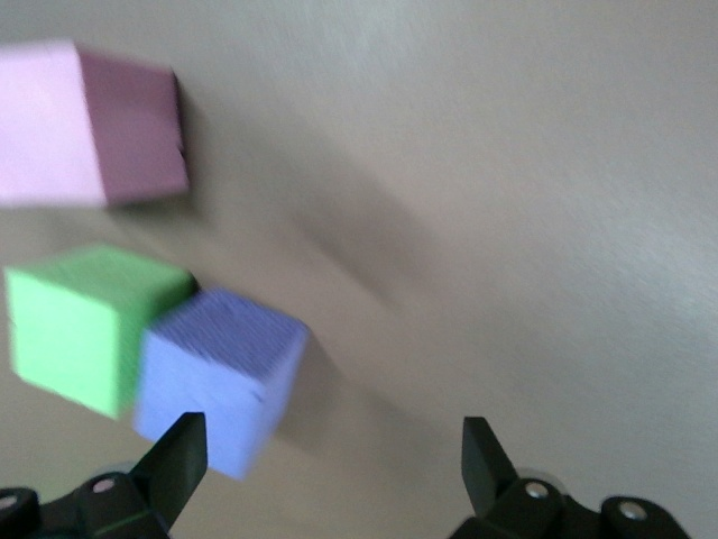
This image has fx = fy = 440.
Q1. Is the list [the loose purple cube located at (221, 376), the green cube located at (84, 326)] already sorted by image x from smallest to largest, with x growing rightward?
A1. no

Q2. Which side edge of the image does the loose purple cube located at (221, 376) fail to be nearer to than the green cube located at (84, 326), right or left?
A2. left

